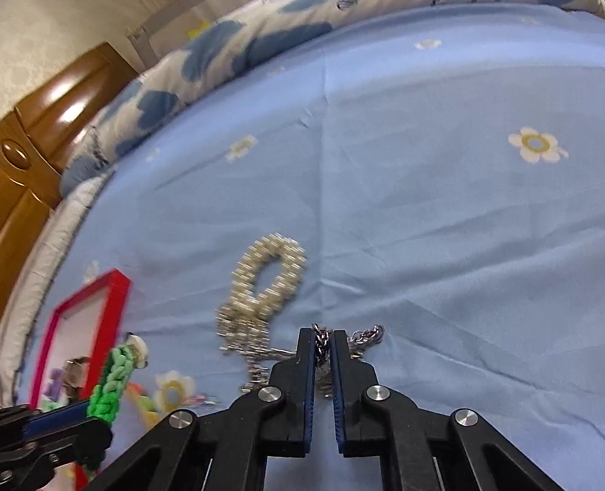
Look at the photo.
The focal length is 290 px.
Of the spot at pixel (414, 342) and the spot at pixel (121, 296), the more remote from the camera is the spot at pixel (121, 296).
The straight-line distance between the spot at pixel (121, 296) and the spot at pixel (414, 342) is 30.1 cm.
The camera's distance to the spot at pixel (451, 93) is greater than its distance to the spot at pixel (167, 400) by 7.2 cm.
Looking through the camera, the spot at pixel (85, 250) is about 46.5 cm away.
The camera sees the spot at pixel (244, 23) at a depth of 59.7 cm.
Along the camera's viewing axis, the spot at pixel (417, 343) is 13.1 cm out.
